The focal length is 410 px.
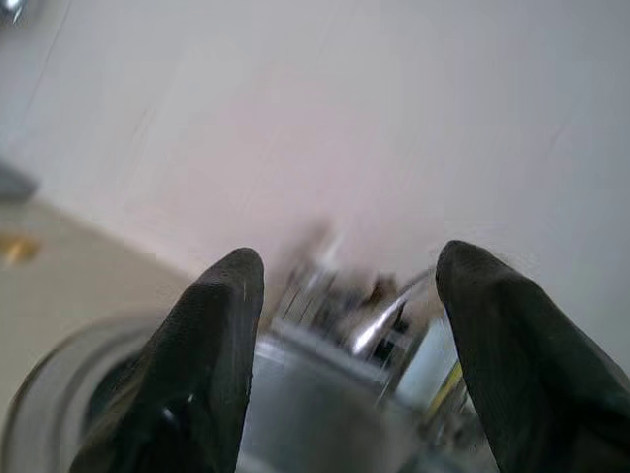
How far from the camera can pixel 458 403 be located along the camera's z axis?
21.22 inches

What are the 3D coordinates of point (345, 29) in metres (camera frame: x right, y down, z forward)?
(0.045, -0.314, 0.608)

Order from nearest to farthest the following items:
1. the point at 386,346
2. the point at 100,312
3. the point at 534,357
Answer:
the point at 534,357 → the point at 100,312 → the point at 386,346

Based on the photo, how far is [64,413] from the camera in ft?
0.974

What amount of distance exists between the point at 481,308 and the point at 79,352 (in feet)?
1.269

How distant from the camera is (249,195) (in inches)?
25.08

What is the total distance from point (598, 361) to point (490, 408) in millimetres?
22

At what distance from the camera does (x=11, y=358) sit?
31.8cm

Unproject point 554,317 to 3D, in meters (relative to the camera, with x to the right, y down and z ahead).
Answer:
(0.038, 0.013, 0.065)

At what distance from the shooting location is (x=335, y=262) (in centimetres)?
60.6

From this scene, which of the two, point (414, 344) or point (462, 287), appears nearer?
point (462, 287)

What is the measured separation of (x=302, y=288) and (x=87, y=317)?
0.291 m

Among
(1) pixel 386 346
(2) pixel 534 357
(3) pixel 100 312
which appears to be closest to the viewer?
(2) pixel 534 357

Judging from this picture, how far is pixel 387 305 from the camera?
1.301ft

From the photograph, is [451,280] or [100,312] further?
[100,312]

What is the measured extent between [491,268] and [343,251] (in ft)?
1.816

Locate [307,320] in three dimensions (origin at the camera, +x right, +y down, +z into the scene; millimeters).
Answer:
(-13, 127, 614)

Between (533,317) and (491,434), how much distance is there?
25mm

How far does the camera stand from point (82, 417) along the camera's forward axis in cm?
31.0

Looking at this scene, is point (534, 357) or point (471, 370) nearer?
point (534, 357)

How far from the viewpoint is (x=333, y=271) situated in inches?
23.76

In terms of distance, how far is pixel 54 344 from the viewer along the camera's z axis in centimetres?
35.7

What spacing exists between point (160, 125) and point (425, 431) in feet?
1.979
